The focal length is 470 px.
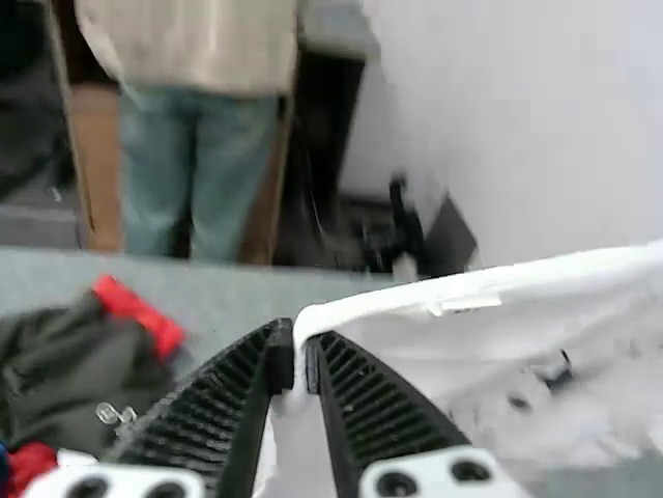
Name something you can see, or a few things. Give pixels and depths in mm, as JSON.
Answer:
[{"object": "brown wooden panel", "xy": [94, 176], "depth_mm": 1230}, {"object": "plain white wall", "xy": [518, 104], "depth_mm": 1125}]

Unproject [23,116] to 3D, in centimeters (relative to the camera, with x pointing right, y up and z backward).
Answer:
(-108.0, 46.6, -172.1)

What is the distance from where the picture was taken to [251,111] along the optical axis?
3.142ft

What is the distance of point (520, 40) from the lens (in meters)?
1.089

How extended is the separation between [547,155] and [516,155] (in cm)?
9.1

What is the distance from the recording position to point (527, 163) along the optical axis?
1.124m

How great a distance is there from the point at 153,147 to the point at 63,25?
35.2 centimetres

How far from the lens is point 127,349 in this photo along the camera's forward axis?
474 mm

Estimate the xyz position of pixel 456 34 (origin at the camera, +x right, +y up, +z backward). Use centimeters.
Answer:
(36.9, 56.5, -127.5)

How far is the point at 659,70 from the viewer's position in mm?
814

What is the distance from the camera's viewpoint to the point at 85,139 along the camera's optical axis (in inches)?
45.95

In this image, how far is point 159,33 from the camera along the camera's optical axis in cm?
80.0

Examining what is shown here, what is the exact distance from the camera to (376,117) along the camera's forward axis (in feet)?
5.373

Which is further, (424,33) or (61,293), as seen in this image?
(424,33)

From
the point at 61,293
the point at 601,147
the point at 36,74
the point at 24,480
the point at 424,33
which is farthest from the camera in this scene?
the point at 36,74

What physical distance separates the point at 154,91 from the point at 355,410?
92.4 centimetres

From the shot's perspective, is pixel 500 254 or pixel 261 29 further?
pixel 500 254

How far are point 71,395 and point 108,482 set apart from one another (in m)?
0.422
